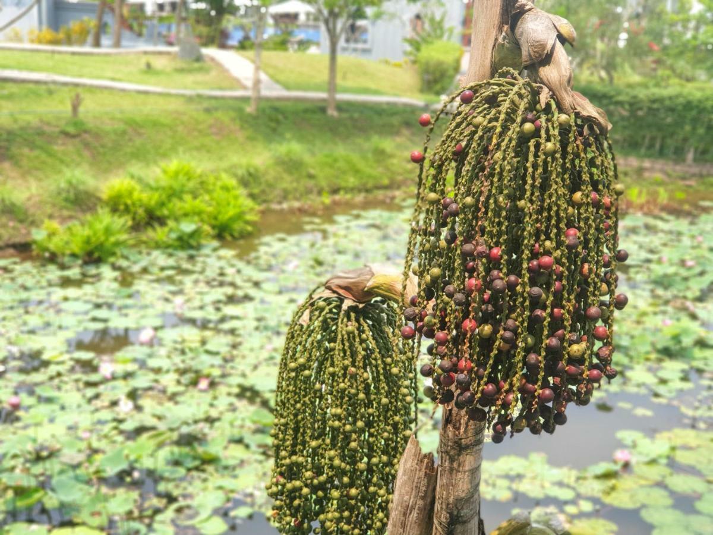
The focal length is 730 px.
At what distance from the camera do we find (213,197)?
10.2m

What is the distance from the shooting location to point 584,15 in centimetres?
2022

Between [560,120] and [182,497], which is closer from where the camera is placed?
[560,120]

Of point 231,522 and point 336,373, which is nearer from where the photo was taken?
point 336,373

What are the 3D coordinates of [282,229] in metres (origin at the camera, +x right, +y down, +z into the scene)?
(-1.06, -0.54, 10.48)

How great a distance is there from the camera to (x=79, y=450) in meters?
4.59

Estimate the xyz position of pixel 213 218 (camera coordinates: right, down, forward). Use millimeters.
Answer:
(-1900, -652, 9703)

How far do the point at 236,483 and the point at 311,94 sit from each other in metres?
14.0

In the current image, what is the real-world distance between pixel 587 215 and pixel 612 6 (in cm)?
2195

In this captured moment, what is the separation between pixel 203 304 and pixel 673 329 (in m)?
4.35

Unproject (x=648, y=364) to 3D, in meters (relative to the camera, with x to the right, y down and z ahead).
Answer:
(2.49, 0.82, 6.22)

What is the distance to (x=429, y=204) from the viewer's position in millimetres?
1227

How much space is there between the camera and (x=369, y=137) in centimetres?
1531

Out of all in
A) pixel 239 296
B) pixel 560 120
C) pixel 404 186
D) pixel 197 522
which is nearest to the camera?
pixel 560 120

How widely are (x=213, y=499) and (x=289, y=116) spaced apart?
11.6m

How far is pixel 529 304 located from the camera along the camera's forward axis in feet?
3.78

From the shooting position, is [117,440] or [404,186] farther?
[404,186]

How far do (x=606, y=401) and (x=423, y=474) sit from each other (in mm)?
4775

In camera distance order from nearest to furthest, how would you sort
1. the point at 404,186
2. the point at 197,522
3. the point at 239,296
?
1. the point at 197,522
2. the point at 239,296
3. the point at 404,186

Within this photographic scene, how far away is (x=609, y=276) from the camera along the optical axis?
1214 mm

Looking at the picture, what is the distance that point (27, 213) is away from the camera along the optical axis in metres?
9.21

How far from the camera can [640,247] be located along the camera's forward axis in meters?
9.59

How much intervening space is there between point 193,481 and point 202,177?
6847 millimetres
